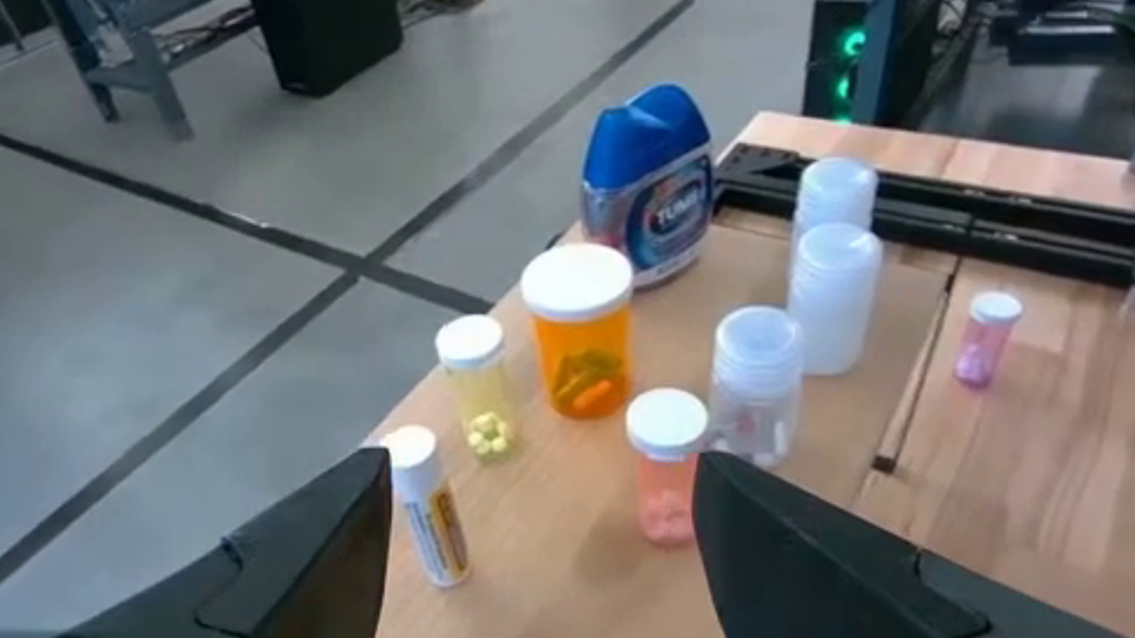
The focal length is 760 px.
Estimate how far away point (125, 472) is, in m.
1.77
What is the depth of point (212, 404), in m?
1.89
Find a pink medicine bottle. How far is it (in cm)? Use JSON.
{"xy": [667, 411], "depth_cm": 25.6}
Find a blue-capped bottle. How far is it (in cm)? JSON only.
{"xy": [648, 172], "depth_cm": 35.6}
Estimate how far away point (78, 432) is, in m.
1.90
